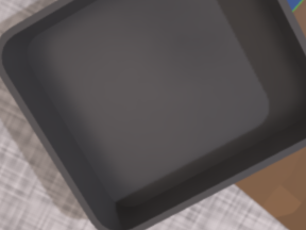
- point-to-point distance the bin at 168,77–pixel 84,194: 13.0 cm
- the bin at 168,77 camera depth: 38.9 cm
- pixel 267,174 camera depth: 40.1 cm
- pixel 178,180 z-depth: 40.9 cm
- depth to pixel 190,152: 40.2 cm
- spatial distance pixel 48,142 to pixel 292,90: 22.7 cm
- pixel 292,90 camera depth: 37.9 cm
